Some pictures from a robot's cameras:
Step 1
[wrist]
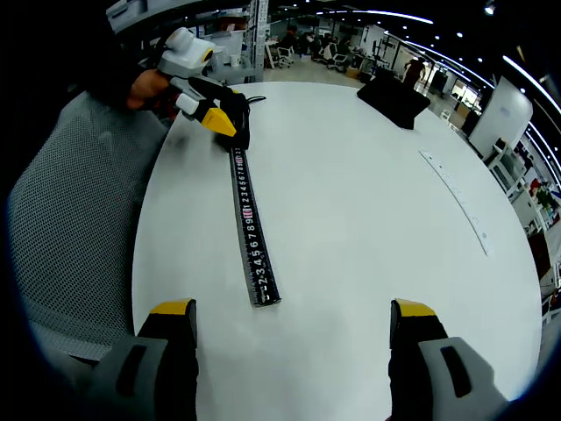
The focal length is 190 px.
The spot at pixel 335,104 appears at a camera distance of 44 cm.
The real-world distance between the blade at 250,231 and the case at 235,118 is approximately 18 cm.
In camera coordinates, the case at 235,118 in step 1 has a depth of 25 cm.
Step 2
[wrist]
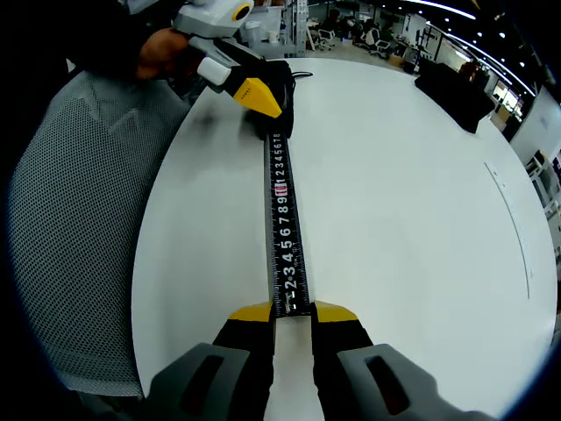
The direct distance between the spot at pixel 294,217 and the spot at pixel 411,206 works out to 13 cm.
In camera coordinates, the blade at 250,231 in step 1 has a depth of 19 cm.
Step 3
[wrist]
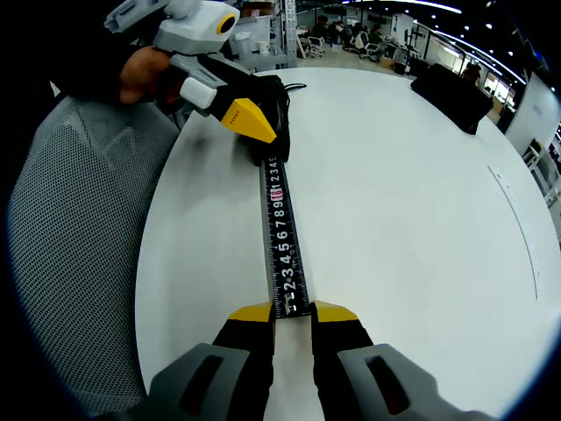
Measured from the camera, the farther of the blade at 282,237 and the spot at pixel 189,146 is the spot at pixel 189,146.
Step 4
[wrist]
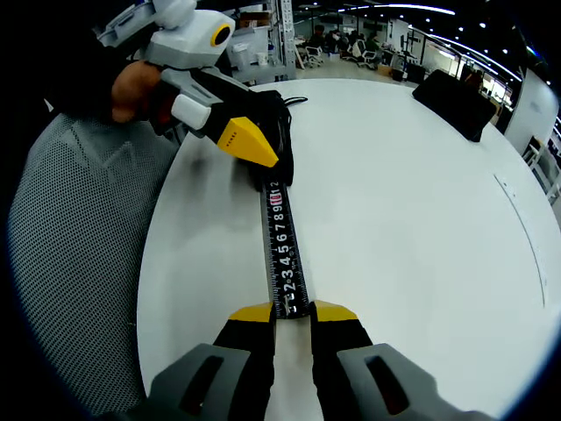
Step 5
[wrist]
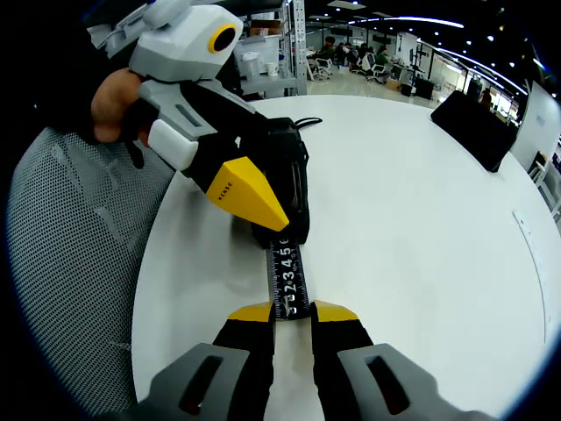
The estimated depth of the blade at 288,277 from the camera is 12 cm.
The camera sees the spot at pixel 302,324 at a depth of 11 cm.
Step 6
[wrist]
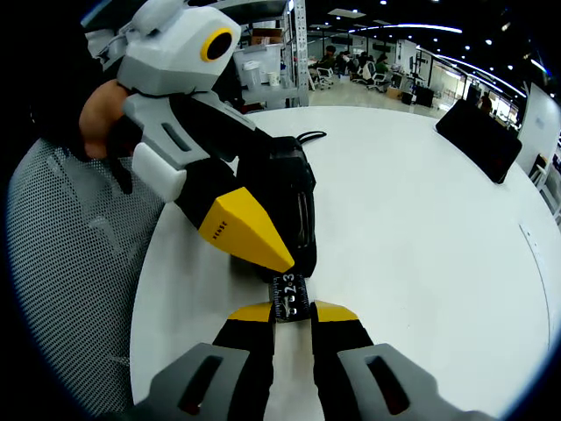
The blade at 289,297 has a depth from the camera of 11 cm.
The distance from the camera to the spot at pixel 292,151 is 10 cm.
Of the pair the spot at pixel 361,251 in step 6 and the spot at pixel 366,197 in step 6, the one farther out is the spot at pixel 366,197 in step 6.
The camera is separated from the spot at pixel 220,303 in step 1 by 16 cm.
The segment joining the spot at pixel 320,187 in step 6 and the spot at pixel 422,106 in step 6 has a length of 479 cm.
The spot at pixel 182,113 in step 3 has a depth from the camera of 102 cm.
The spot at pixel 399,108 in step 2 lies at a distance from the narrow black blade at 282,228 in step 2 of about 33 cm.
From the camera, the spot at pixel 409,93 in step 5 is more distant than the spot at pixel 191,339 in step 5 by 261 cm.
